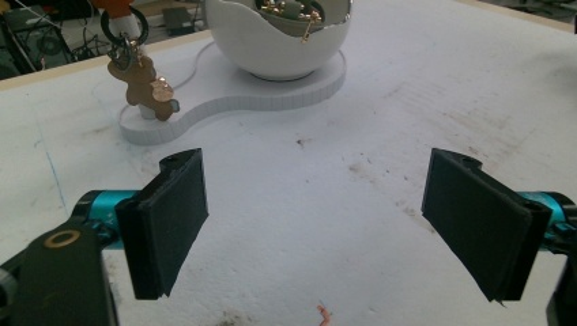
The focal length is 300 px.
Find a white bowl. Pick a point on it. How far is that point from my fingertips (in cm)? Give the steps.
Where the fingertips would meet: pixel (313, 182), depth ~ 11.4 cm
White bowl: pixel (270, 52), depth ~ 24.8 cm
Ahead = object depth - fingertip depth = 24.8 - 11.4 = 13.4 cm
Right of the fingertips ~ -2.5 cm
Down from the fingertips ~ -10.1 cm
Straight-line distance = sqrt(ahead**2 + right**2 + down**2) = sqrt(13.4**2 + (-2.5)**2 + (-10.1)**2) = 17.0 cm
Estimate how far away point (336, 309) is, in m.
0.155
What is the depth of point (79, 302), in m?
0.047
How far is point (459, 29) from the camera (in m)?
0.449
